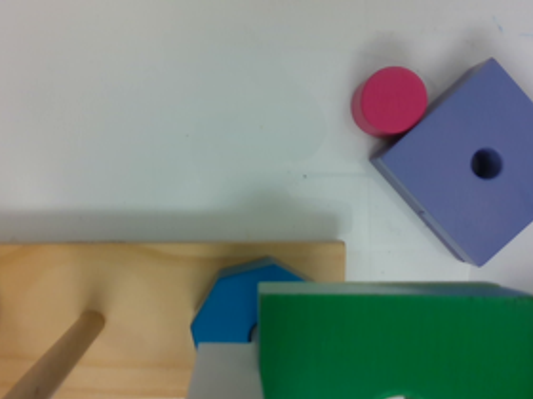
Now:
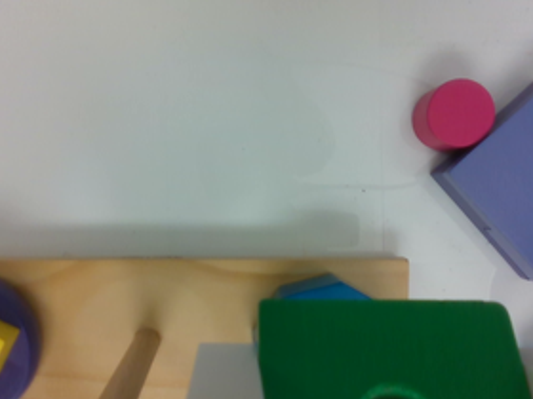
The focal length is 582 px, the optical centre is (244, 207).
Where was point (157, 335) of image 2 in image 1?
[101, 317]
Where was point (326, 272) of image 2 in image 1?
[265, 255]
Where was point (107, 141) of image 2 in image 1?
[52, 128]
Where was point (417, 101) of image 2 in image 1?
[356, 88]
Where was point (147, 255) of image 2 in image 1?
[93, 240]
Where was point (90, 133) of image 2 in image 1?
[35, 120]
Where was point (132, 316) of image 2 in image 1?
[76, 299]
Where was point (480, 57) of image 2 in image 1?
[418, 45]
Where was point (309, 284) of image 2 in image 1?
[247, 267]
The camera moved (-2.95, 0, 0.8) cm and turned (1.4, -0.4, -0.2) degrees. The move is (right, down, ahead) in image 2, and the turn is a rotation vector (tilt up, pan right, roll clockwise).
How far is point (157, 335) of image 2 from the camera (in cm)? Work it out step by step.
Match in image 1: (101, 317)
Lens distortion: small
Corrected for the turn = (101, 317) rotated by (-1.4, 0.4, 0.2) degrees = (104, 331)
Disparity in x = 104 − 157 = -53 px
Pixels from centre = 104 − 244 = -140 px
Depth = (focal length × move right − pixels from centre × move ahead) ÷ disparity = (582 × (-2.95) − (-140) × 0.8) ÷ (-53) = (-1716.9 − (-112)) ÷ (-53) = -1604.9 ÷ (-53) = 30.3 cm
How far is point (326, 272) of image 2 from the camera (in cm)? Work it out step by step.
Match in image 1: (265, 255)
Lens distortion: small
Corrected for the turn = (265, 255) rotated by (-1.4, 0.4, 0.2) degrees = (269, 269)
Disparity in x = 269 − 326 = -57 px
Pixels from centre = 269 − 244 = 25 px
Depth = (focal length × move right − pixels from centre × move ahead) ÷ disparity = (582 × (-2.95) − 25 × 0.8) ÷ (-57) = (-1716.9 − 20) ÷ (-57) = -1736.9 ÷ (-57) = 30.5 cm
